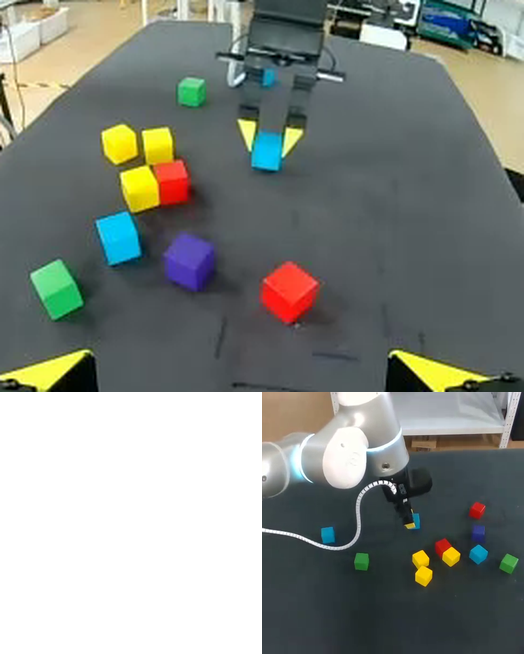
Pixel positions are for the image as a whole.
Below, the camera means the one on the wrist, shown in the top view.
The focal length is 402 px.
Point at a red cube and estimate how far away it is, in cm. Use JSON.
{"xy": [286, 290], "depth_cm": 29.1}
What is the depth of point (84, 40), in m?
2.946
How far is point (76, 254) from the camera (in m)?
0.334
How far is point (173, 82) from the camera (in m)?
0.601
